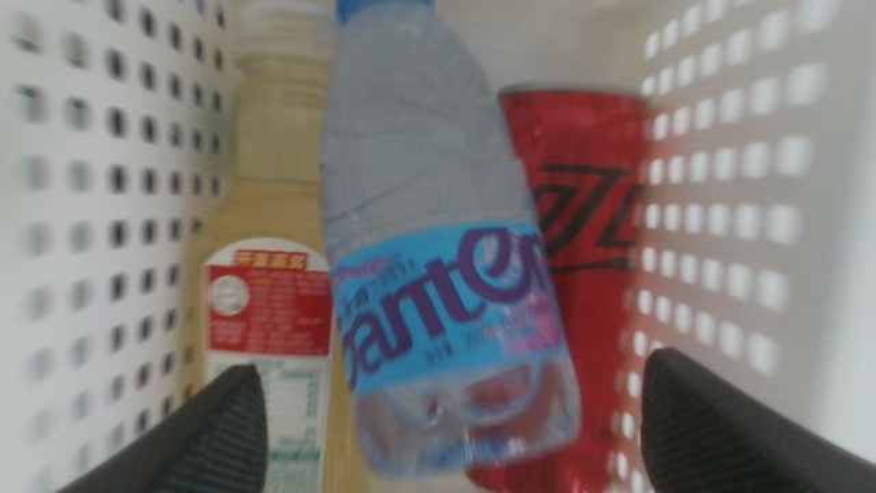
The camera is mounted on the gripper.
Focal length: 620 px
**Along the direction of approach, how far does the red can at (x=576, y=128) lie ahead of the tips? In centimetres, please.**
11.9 centimetres

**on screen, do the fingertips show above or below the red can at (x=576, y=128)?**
Below

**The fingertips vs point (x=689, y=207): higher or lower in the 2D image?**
Lower

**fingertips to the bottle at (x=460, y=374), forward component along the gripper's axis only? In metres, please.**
0.031 metres

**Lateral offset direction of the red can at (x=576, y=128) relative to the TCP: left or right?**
Right

